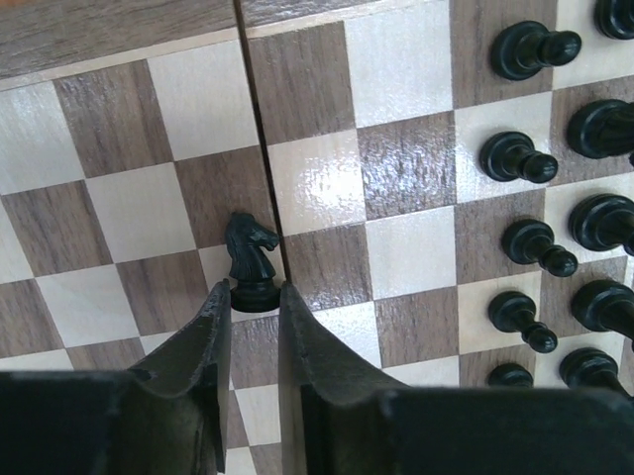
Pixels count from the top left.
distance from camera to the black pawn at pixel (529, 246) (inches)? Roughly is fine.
5
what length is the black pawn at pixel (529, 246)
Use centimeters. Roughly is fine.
2
